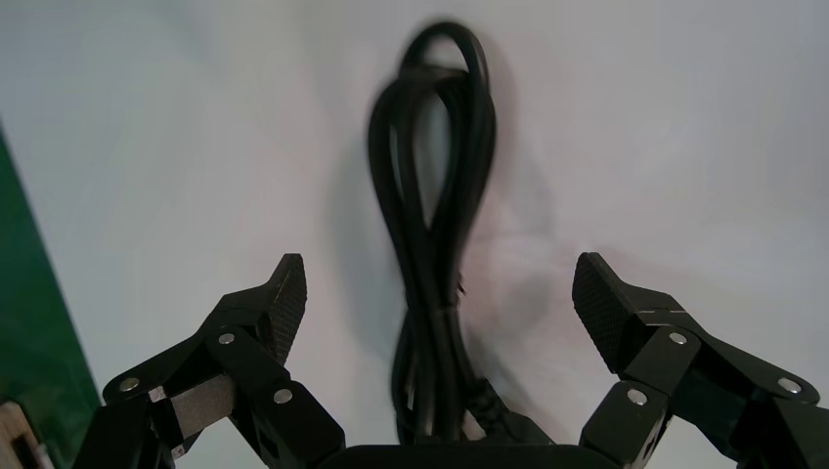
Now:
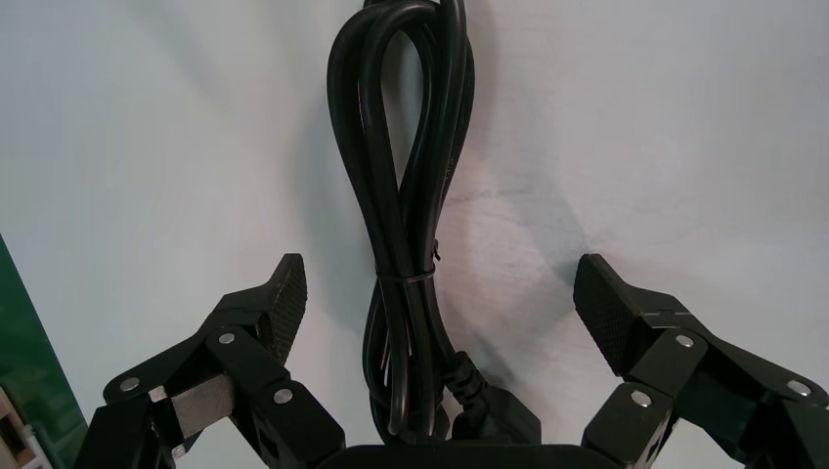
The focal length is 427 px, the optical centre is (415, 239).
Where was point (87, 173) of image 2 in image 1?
[134, 204]
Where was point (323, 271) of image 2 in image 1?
[351, 298]
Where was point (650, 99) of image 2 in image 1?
[656, 148]
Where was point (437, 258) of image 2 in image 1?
[461, 291]
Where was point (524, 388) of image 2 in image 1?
[541, 412]
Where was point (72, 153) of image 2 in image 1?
[121, 186]
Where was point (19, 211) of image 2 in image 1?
[67, 238]
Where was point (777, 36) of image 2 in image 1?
[767, 97]
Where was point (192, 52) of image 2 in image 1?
[239, 99]
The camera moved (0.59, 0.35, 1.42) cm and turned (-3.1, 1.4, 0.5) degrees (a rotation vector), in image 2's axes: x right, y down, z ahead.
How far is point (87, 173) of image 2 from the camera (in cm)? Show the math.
Same point in image 1: (134, 204)
Lens distortion: small
Without the rotation = (134, 204) rotated by (3.1, -1.4, -0.5) degrees = (117, 182)
Disparity in x = 117 - 87 = 30 px
Pixels from centre = 117 - 415 = -298 px
Depth = (focal length × move right - pixels from centre × move ahead) / disparity = (427 × 0.59 - (-298) × 1.42) / 30 = (251.93 - (-423.16)) / 30 = 675.09 / 30 = 22.5 cm
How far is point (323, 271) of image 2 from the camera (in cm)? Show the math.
Same point in image 1: (351, 298)
Lens distortion: small
Without the rotation = (351, 298) rotated by (3.1, -1.4, -0.5) degrees = (341, 275)
Disparity in x = 341 - 323 = 18 px
Pixels from centre = 341 - 415 = -74 px
Depth = (focal length × move right - pixels from centre × move ahead) / disparity = (427 × 0.59 - (-74) × 1.42) / 18 = (251.93 - (-105.08)) / 18 = 357.01 / 18 = 19.8 cm
